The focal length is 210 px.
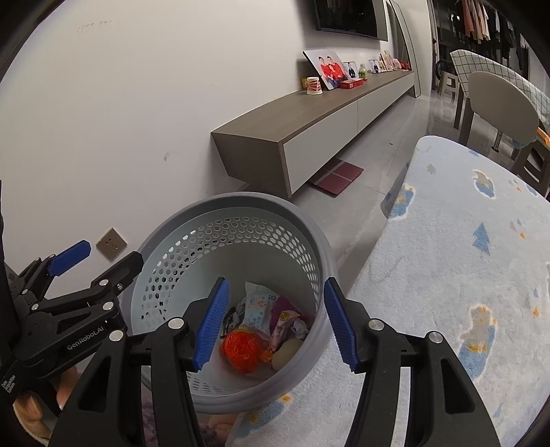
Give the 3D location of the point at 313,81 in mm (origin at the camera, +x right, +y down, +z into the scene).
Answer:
(168, -693, 759)

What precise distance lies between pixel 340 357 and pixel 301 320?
0.797 feet

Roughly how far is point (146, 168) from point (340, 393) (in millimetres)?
716

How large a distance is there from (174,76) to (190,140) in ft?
0.800

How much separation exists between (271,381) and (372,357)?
0.105 m

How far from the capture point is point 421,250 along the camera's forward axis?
0.649ft

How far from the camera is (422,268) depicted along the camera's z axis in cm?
18.5

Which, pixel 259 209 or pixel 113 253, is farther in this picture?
pixel 113 253

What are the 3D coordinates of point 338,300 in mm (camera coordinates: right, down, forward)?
(29, 30, 93)

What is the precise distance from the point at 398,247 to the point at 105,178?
71.8cm

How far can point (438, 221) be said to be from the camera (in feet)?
0.706

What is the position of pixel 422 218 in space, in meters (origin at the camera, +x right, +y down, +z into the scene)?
(0.188, -0.022, 0.224)

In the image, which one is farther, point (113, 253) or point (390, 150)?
point (390, 150)

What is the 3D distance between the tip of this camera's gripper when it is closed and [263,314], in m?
0.285

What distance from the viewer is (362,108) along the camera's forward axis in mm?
823

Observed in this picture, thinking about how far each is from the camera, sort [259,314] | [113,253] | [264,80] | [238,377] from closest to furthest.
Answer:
[238,377]
[259,314]
[113,253]
[264,80]

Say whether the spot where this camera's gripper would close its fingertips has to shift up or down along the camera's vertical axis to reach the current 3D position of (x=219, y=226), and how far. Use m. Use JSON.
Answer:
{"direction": "up", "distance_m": 0.049}

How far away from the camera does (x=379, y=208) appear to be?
0.821 m

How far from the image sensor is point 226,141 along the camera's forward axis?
0.661 meters

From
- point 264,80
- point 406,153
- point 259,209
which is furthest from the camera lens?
point 406,153

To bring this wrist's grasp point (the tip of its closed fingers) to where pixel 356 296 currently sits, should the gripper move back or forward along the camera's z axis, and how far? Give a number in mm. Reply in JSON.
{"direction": "forward", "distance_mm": 55}

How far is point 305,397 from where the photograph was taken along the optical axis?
0.135m

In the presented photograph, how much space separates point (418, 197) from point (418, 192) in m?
0.012

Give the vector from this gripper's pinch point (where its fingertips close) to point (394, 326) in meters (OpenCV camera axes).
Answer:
(0.106, 0.046, 0.028)

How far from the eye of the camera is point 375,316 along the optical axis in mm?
168

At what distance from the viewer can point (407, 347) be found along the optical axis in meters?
0.063

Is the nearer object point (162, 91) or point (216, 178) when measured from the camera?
point (162, 91)
